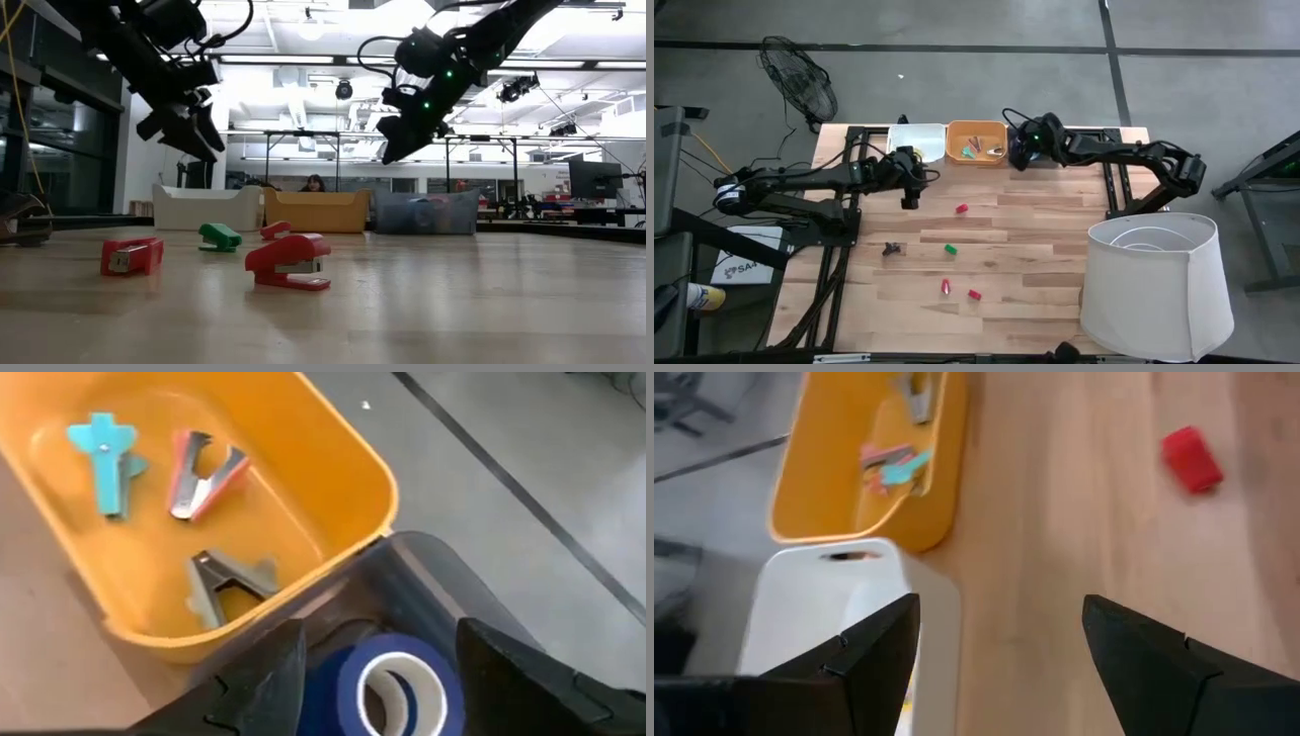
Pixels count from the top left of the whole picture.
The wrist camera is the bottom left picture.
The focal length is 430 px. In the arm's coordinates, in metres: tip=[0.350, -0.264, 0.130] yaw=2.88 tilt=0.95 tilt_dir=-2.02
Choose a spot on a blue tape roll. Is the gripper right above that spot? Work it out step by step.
Blue tape roll: pixel (398, 700)
Spot straight below the gripper: (318, 715)
Error right in the picture ≈ 0.045 m
Error up in the picture ≈ 0.014 m
Picture right, in the arm's axes = (cos(yaw), sin(yaw)) = (cos(2.88), sin(2.88)) = (-0.966, 0.259)
Picture up, in the arm's axes = (-sin(yaw), cos(yaw)) = (-0.259, -0.966)
Move = error right · picture right + error up · picture up = 0.045 · (-0.966, 0.259) + 0.014 · (-0.259, -0.966) = (-0.047, -0.002) m
New position = tip + move = (0.350, -0.264) + (-0.047, -0.002) = (0.303, -0.266) m
Length of the move = √((-0.047)² + (-0.002)²) = 0.047 m
Lined up (within 0.02 m)? 0.047 ≥ 0.02, so no
